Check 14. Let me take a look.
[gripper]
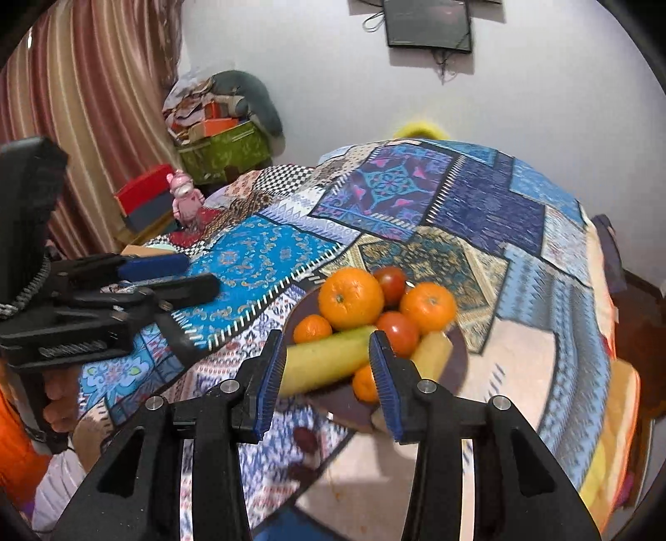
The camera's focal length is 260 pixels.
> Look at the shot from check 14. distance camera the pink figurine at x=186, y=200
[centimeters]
Looks like 84.1 cm.
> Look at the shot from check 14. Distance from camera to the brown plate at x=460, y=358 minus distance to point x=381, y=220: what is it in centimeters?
Depth difference is -19.4 cm.
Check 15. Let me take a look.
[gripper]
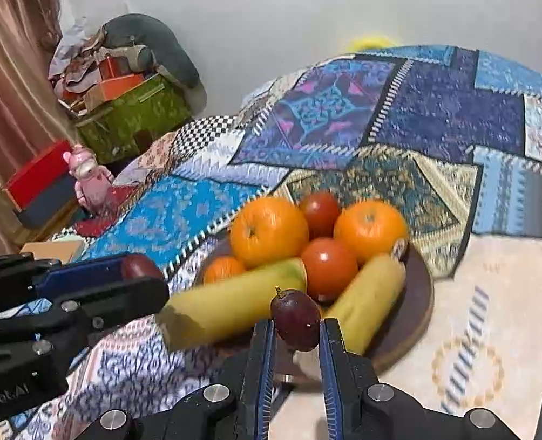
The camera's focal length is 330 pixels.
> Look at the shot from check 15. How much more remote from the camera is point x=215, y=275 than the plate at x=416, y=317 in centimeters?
That's about 3.5 cm.
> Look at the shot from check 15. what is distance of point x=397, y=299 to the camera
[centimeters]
23.9 cm or so.
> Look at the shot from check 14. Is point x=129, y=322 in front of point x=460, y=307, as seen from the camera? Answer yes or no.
yes
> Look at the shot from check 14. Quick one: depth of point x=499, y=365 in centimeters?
Roughly 21.5 cm.
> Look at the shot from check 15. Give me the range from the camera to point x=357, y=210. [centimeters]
27.4 cm from the camera.
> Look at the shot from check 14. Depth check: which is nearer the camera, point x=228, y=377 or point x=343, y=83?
Point x=228, y=377 is the nearer one.
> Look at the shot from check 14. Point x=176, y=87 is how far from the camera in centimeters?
Roughly 123.5 cm from the viewpoint.
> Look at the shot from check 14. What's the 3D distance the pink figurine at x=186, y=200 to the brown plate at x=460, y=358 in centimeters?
My estimate is 97.8 cm.
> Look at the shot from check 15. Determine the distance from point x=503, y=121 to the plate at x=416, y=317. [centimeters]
That's roughly 32.5 cm.
